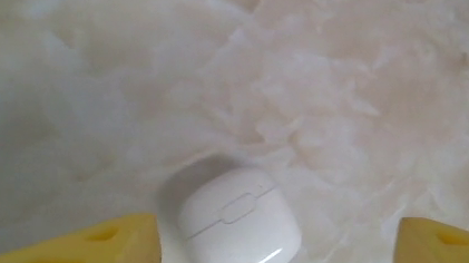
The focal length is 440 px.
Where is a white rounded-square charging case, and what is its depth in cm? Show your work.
Position in the image: (235, 227)
Edges: (193, 260), (285, 198)
Span in the image = √((285 - 193)² + (260 - 198)²) = 111 px
Actual span ≈ 4.6 cm
Depth = focal length × actual span / span in the image = 440 × 4.6 / 111 = 18.2 cm
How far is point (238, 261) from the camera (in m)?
0.171
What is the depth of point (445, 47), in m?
0.282
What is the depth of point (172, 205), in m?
0.191
